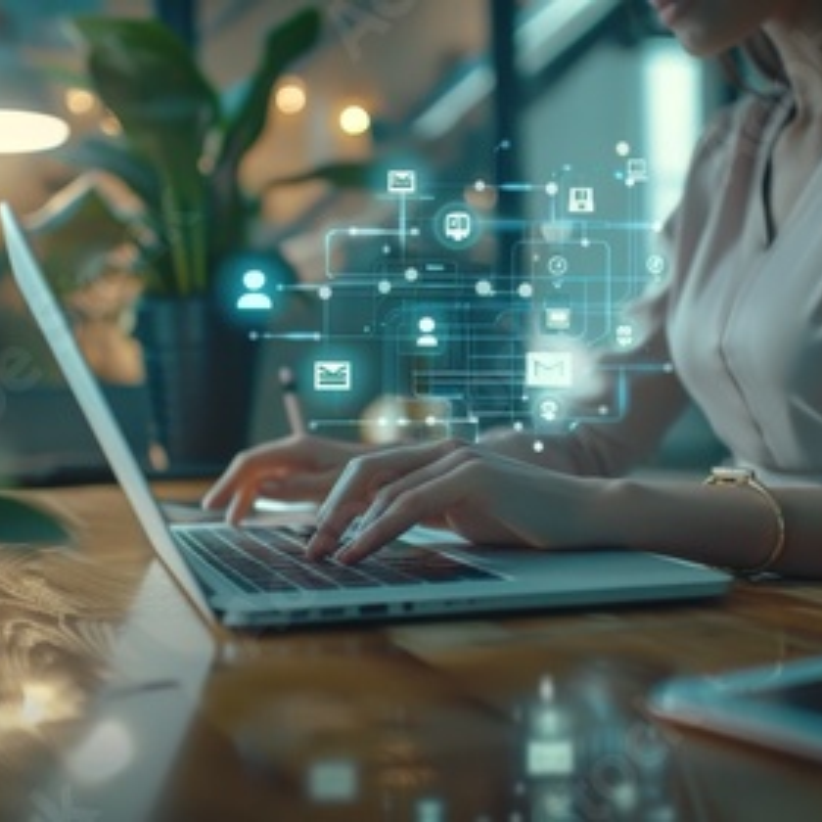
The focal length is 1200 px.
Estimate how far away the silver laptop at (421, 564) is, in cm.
58.1
